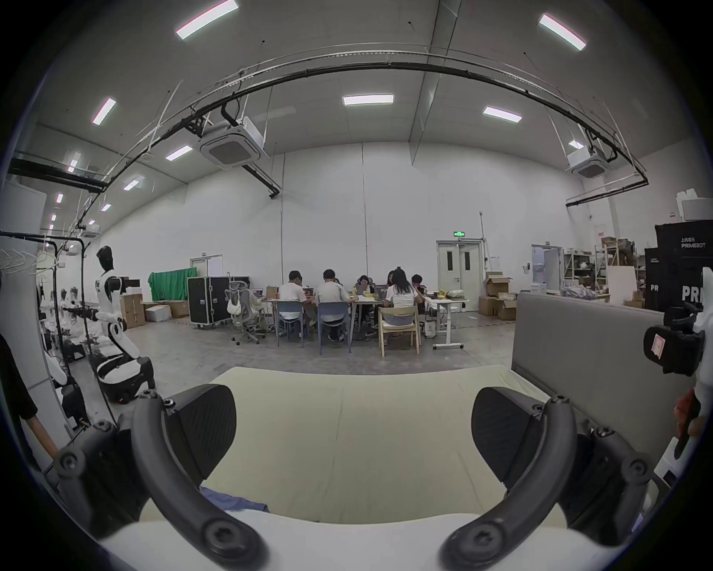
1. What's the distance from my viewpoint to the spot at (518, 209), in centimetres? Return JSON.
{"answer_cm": 562.6}
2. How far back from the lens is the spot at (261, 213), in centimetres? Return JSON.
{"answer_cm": 617.4}
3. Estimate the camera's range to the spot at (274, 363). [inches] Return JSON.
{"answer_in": 106.4}
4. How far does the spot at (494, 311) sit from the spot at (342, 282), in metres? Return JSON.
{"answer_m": 4.425}
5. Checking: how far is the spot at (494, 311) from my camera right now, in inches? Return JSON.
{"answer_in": 198.2}
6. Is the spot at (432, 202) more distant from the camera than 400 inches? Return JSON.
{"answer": false}
